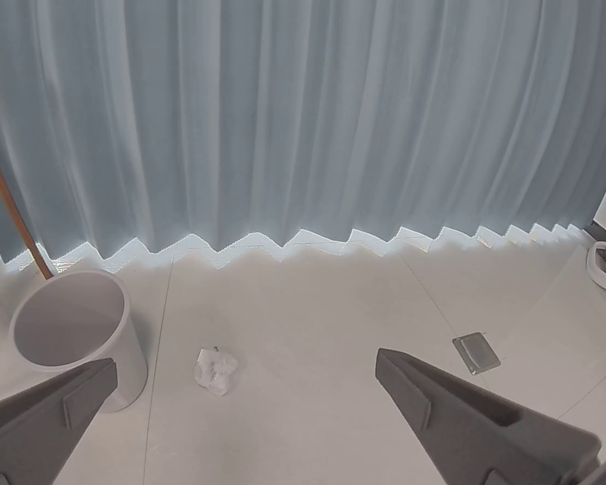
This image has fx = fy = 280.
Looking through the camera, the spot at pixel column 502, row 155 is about 862 millimetres away.
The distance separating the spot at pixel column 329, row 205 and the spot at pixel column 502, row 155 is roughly 632 millimetres.
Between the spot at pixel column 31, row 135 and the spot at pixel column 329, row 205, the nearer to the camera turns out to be the spot at pixel column 31, row 135.
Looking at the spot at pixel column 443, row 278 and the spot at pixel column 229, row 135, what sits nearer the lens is the spot at pixel column 229, row 135.
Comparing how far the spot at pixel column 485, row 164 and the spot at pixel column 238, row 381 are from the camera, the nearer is the spot at pixel column 238, row 381.
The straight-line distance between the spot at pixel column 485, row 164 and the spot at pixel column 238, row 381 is 990 millimetres.
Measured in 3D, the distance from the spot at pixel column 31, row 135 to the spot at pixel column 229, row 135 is 554 millimetres.
